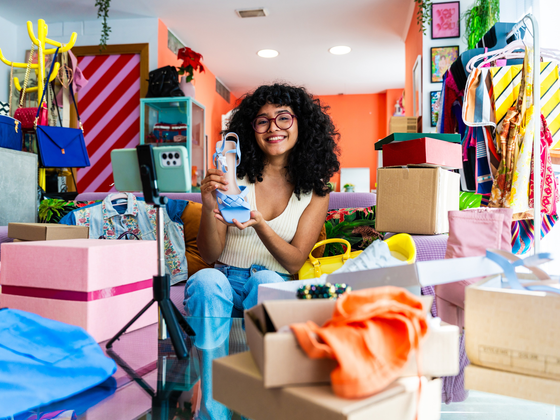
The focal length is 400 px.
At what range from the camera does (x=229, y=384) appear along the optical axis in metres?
0.41

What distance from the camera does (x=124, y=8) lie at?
399 centimetres

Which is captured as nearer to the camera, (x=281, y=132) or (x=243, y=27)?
(x=281, y=132)

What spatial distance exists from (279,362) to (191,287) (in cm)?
85

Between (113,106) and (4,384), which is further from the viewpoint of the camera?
(113,106)

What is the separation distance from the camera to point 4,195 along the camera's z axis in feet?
6.37

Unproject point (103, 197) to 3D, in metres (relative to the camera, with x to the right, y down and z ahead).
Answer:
(-1.00, -0.07, 2.26)

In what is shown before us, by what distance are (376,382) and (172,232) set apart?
1.59m

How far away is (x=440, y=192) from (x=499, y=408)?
897 mm

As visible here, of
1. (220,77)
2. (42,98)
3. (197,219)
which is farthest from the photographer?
(220,77)

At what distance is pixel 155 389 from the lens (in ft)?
1.92

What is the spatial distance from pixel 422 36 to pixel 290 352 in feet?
12.1

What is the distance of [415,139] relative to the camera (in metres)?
1.41

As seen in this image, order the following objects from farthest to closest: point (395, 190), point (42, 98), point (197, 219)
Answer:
1. point (42, 98)
2. point (197, 219)
3. point (395, 190)

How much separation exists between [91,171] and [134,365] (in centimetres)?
442

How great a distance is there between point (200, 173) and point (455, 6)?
326 centimetres

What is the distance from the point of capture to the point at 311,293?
1.68 ft

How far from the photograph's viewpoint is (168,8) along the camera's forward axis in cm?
399

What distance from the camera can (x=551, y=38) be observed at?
1.96 meters

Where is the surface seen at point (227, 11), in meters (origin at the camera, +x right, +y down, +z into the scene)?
(-0.53, -1.99, 4.04)

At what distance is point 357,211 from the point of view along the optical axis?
71.8 inches

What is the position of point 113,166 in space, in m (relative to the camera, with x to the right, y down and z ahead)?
(-0.28, -0.07, 0.67)

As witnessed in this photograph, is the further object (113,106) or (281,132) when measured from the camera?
(113,106)
